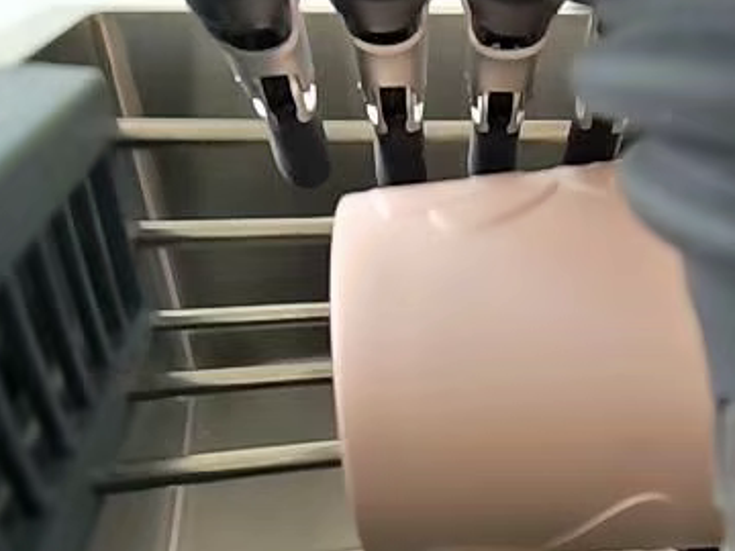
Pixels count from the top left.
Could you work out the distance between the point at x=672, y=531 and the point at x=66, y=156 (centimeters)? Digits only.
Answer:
14.4
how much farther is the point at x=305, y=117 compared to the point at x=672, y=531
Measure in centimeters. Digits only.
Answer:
6.4
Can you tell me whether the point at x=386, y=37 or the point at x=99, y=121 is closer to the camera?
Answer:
point at x=386, y=37
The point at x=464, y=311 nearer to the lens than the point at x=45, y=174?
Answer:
yes
